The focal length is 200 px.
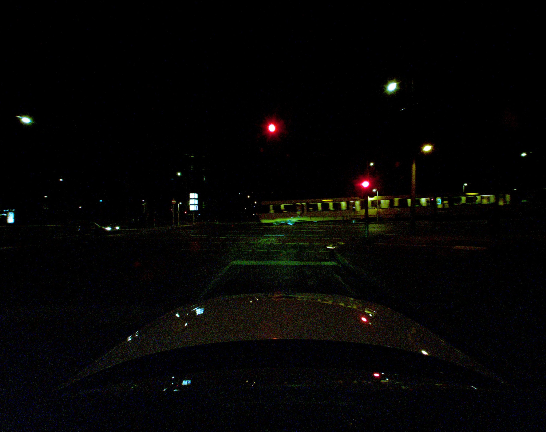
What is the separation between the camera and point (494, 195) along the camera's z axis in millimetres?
25918

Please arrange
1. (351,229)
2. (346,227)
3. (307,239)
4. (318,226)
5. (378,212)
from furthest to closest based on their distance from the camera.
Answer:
(378,212), (318,226), (346,227), (351,229), (307,239)

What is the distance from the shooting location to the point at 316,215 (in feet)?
91.7

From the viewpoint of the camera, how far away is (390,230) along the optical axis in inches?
677

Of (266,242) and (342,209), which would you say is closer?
(266,242)

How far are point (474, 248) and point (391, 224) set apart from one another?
52.8ft

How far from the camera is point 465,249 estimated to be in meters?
7.35

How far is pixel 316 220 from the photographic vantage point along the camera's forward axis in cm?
2799

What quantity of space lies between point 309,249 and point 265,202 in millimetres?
19998

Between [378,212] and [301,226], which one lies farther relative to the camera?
[378,212]

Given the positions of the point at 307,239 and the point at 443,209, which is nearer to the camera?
the point at 307,239

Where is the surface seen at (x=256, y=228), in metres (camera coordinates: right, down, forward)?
(-2.30, 1.54, 22.66)

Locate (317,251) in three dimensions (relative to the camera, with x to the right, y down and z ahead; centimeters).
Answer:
(171, 153, 853)

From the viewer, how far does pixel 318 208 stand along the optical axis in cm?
2793

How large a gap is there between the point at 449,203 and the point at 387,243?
939 inches

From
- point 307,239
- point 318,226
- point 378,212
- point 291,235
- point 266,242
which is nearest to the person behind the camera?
point 266,242

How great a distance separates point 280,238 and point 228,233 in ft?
19.6

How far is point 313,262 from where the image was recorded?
21.9 ft

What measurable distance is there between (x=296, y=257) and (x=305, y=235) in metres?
8.00

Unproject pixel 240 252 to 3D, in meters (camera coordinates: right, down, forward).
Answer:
(-1.52, 1.55, 8.60)

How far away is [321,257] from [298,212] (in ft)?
68.1

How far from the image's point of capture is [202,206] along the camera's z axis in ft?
204

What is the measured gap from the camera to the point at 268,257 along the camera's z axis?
752cm
